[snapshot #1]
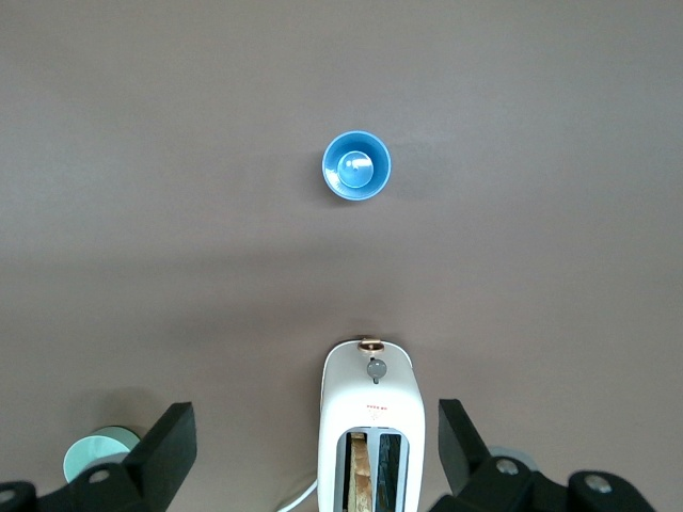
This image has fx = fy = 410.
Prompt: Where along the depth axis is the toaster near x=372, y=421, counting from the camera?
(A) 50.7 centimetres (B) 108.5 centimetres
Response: A

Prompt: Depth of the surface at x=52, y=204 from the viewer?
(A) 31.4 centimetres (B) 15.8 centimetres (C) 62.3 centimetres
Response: C

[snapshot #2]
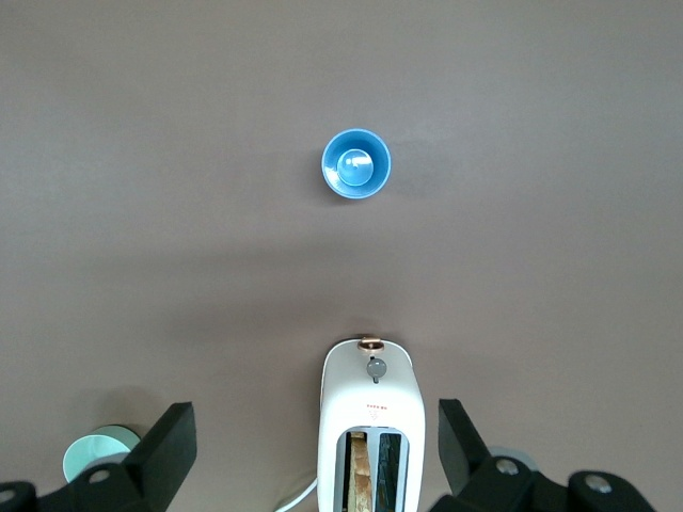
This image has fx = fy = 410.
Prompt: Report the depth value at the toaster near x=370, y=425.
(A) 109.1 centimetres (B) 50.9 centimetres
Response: B

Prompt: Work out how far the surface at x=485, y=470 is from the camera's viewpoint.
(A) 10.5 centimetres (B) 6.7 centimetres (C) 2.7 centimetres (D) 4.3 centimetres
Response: A

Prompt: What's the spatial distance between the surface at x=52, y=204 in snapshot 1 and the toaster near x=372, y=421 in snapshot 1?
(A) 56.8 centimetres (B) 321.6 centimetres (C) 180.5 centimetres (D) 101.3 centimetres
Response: A

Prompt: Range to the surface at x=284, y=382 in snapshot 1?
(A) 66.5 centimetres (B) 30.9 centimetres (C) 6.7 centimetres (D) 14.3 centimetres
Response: A

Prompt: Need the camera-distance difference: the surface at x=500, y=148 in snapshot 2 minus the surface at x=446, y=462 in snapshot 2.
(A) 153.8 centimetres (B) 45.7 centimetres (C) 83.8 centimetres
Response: B

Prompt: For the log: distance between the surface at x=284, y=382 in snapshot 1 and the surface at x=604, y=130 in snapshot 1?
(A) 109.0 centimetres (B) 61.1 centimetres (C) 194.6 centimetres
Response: B

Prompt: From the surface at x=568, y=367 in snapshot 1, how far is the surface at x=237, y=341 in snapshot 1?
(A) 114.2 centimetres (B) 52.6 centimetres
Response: B

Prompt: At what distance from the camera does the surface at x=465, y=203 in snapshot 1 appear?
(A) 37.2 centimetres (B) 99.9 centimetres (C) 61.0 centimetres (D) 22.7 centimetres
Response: C

